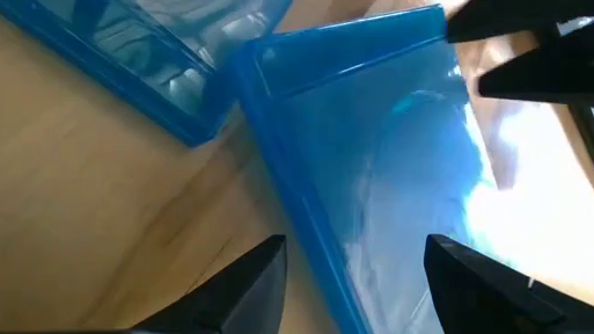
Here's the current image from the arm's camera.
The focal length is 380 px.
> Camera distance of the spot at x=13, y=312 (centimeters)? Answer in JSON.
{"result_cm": 6.8}
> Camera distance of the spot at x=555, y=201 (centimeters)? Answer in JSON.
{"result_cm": 29.1}
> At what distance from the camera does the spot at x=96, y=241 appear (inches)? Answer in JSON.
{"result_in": 3.1}
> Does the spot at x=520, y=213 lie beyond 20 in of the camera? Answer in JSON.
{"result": false}
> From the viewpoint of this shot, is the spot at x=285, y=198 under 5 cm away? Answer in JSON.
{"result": false}
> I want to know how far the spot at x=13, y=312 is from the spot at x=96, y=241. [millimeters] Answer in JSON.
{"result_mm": 17}
